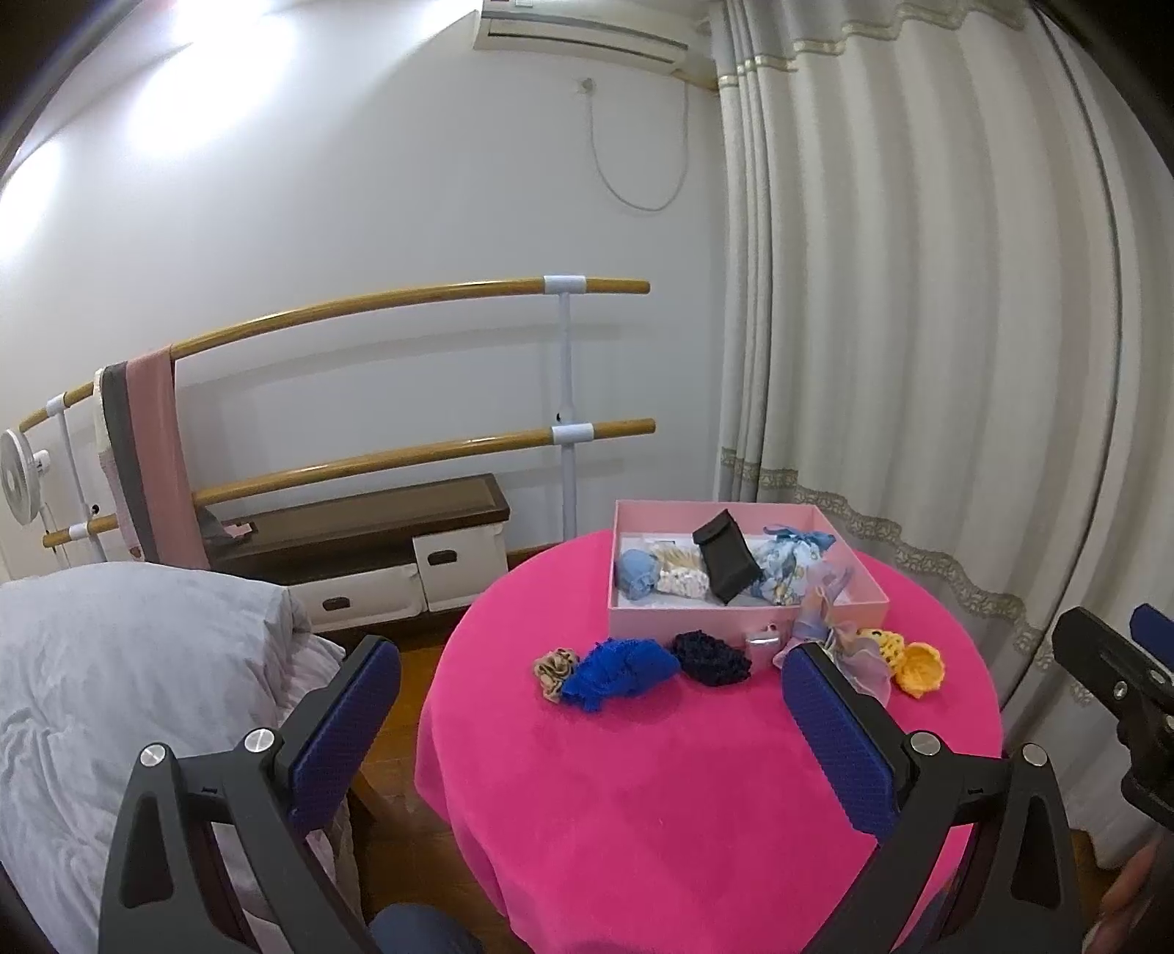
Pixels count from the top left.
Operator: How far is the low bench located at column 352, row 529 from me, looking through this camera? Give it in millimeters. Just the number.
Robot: 1326
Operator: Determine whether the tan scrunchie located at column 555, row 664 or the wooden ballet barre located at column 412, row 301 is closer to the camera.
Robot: tan scrunchie
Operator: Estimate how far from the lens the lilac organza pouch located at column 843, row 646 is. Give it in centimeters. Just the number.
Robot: 35.4
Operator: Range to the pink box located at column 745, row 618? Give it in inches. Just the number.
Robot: 16.5
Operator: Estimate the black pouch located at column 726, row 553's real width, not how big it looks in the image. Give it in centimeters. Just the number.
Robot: 5.7
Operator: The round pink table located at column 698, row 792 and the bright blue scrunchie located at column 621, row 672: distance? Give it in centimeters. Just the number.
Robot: 12.8
